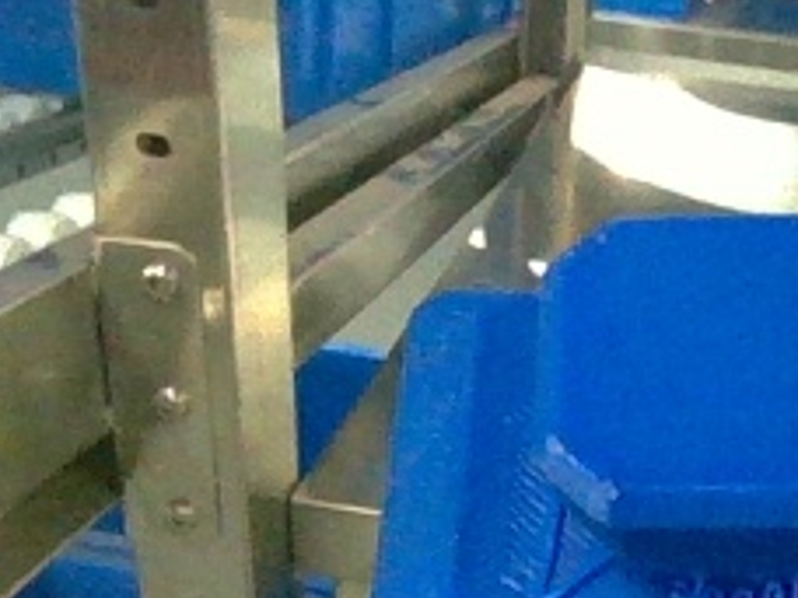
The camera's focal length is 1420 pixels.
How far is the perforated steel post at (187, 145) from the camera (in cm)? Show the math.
Physical span ≈ 6.3 cm
Opposite edges: (90, 150), (283, 141)
Span in the image = √((283 - 90)² + (150 - 141)²) = 193 px
Depth = focal length · physical span / span in the image = 1420 · 6.3 / 193 = 46.4 cm
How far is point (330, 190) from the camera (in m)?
0.727
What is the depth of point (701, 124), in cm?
100.5
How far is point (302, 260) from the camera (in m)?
0.596
